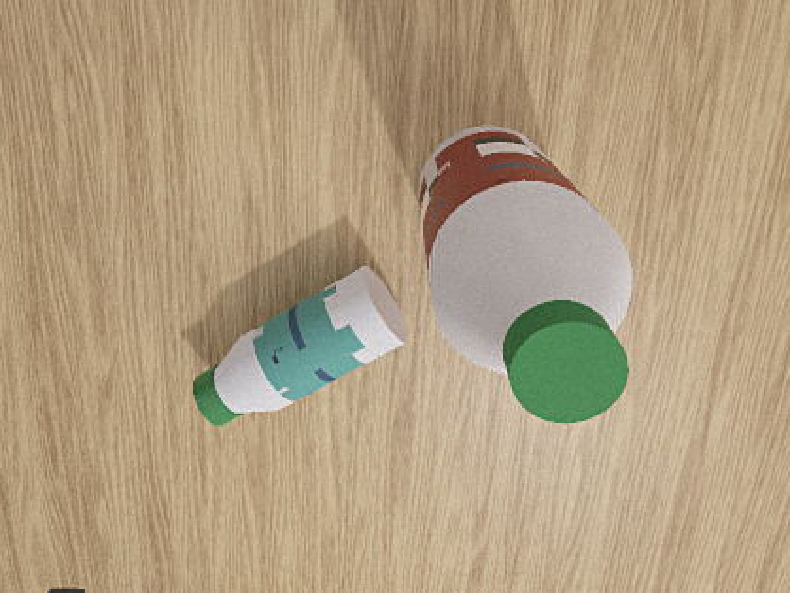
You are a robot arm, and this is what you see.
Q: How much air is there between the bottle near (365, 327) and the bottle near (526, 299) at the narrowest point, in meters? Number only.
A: 0.037
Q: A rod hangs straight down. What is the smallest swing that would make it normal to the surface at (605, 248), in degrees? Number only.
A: 61
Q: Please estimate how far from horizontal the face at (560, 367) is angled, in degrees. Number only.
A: 0
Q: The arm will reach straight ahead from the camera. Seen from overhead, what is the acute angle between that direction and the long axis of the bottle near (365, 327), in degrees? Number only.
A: 59
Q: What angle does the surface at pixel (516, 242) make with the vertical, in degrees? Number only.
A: 29
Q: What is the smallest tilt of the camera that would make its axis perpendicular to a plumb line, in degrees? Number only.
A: 66
